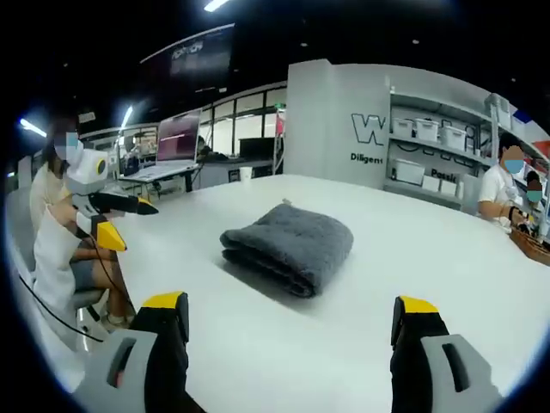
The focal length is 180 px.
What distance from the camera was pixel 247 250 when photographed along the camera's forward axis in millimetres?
268

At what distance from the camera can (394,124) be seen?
1.745 m

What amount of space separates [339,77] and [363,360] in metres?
3.316

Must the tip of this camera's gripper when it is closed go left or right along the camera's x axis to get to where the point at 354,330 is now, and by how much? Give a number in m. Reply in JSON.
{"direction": "right", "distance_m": 0.074}

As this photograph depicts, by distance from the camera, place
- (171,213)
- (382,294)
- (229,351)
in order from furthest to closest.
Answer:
(171,213) > (382,294) > (229,351)

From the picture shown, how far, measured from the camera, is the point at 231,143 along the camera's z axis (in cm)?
454.2

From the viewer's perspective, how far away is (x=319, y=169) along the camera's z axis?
2.846m

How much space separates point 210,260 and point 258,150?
3.868 metres

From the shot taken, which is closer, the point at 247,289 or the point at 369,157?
the point at 247,289

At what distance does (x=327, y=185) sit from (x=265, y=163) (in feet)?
6.797

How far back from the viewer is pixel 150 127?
4.219m

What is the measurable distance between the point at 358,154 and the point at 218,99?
4256 millimetres

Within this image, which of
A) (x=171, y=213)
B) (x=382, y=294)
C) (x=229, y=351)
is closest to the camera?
(x=229, y=351)

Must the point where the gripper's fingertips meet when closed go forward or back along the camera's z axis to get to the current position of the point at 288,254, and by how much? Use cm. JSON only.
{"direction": "forward", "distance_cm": 10.6}

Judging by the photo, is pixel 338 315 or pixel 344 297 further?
pixel 344 297

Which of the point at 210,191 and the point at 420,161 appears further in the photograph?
the point at 420,161

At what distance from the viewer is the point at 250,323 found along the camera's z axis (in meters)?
0.191

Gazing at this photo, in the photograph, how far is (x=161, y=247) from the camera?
325 millimetres

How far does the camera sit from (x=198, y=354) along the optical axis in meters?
0.136

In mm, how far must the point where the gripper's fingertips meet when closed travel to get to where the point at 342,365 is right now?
115

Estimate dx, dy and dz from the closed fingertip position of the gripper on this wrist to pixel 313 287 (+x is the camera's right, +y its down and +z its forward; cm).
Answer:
(2.4, 3.7, 8.7)

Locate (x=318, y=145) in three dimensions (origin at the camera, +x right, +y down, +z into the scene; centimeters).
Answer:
(53.3, -109.6, 274.1)

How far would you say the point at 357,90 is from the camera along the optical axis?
2.215 metres

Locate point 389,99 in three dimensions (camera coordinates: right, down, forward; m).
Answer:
(1.222, -1.343, 1.550)

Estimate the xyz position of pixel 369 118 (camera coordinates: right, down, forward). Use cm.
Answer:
(129.2, -146.1, 227.5)

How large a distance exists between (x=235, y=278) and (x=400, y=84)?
3.159 m

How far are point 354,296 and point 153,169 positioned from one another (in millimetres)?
880
